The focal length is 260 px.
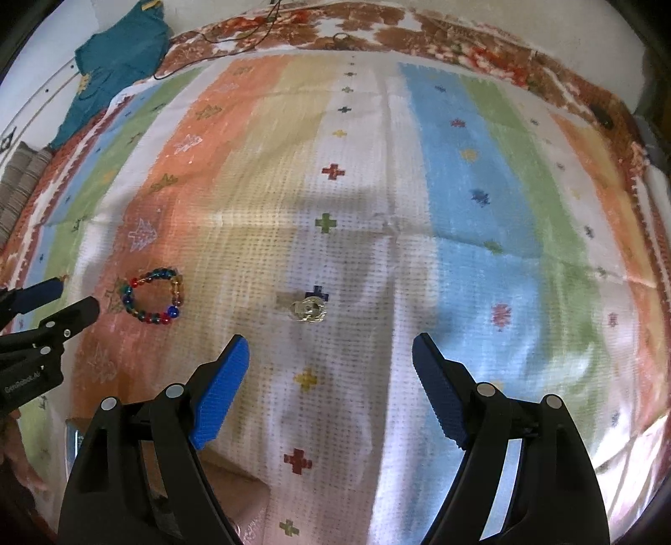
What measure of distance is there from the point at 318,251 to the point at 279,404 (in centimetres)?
11.2

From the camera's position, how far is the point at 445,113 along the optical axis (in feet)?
0.881

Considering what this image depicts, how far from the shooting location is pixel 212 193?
0.217 meters

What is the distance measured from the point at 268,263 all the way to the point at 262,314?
0.038 metres

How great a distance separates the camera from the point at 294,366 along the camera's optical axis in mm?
160

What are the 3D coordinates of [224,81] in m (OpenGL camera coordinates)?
(-0.187, 0.327, -0.316)

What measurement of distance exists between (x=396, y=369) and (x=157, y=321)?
188 millimetres

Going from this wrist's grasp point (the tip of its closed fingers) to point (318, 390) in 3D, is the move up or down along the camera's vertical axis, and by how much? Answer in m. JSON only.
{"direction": "down", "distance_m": 0.037}

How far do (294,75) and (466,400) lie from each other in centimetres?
44.1

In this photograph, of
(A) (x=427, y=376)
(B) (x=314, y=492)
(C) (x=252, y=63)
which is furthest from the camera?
(C) (x=252, y=63)

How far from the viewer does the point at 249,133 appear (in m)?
0.252

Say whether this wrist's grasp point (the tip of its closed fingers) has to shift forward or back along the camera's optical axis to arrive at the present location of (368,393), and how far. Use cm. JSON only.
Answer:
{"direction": "forward", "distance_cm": 2.1}

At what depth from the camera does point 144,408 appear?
2.47 inches

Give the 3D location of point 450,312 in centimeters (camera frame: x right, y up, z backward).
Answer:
(8.2, -2.7, -16.9)

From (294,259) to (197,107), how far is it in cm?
31.3

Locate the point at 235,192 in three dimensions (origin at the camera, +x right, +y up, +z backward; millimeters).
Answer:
(-90, 74, -214)

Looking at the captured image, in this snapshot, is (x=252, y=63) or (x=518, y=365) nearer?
(x=518, y=365)

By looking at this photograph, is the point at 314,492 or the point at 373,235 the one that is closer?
the point at 314,492

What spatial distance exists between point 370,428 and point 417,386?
4.1 cm

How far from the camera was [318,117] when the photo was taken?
25.8cm

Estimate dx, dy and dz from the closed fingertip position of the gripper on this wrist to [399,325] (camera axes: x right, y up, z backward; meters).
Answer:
(0.043, 0.003, -0.038)

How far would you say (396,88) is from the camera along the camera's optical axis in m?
0.292

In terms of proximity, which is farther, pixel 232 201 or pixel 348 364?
pixel 232 201

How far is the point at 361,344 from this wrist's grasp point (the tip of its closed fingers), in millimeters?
39

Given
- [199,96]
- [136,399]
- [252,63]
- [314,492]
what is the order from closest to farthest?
[314,492] → [136,399] → [199,96] → [252,63]

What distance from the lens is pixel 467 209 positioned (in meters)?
0.205

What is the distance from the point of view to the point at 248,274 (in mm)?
185
